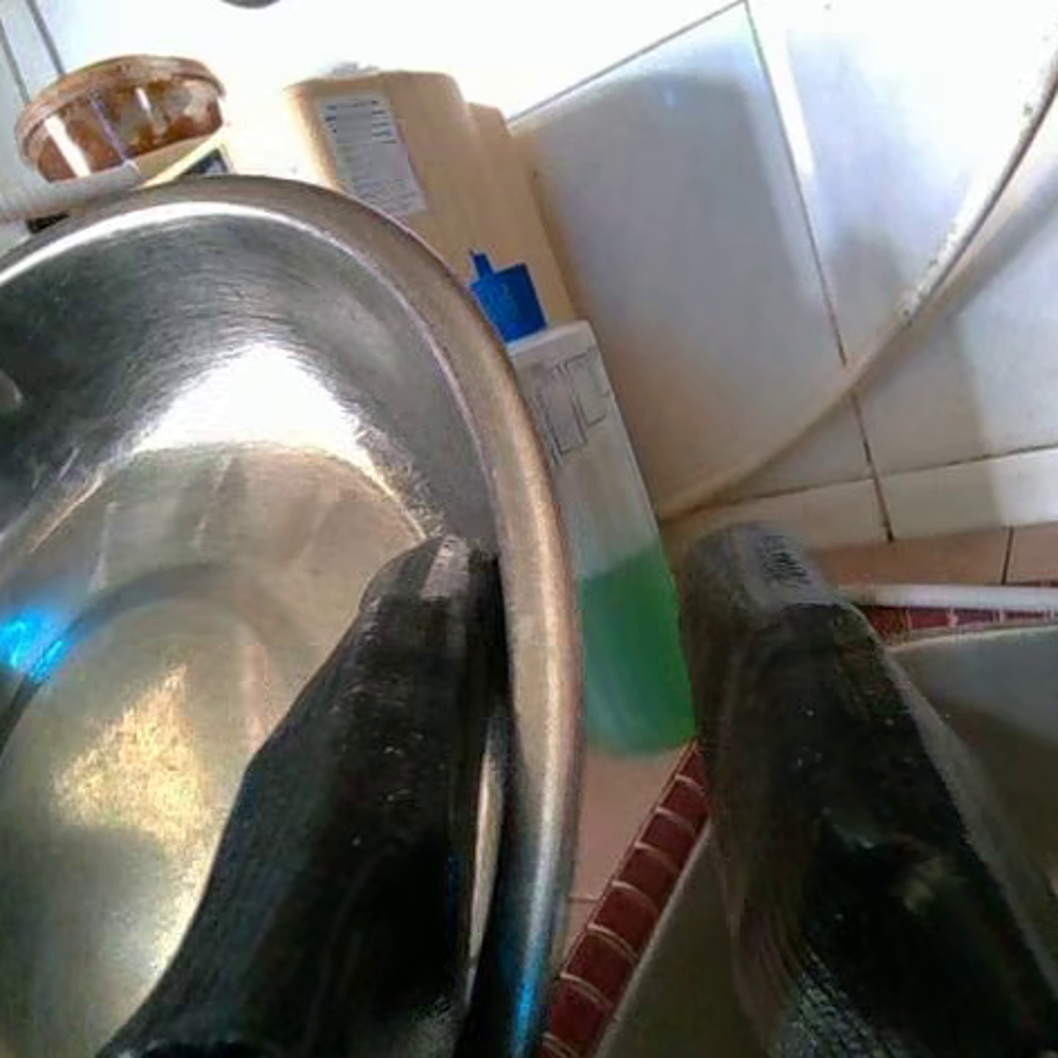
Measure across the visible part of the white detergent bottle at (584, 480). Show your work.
Real size ≈ 18.2 cm
Edges: (537, 303), (655, 749)
Size in pixels = sqrt((655 - 537)^2 + (749 - 303)^2) = 461 px
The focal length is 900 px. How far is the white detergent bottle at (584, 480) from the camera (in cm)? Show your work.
Depth = focal length * real size / size in pixels = 900 * 18.2 / 461 = 35.5 cm
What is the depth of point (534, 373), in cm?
32.5
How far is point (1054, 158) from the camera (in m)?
0.366
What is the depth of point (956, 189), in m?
0.388
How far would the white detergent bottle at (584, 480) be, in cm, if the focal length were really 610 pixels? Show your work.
Depth = focal length * real size / size in pixels = 610 * 18.2 / 461 = 24.1 cm
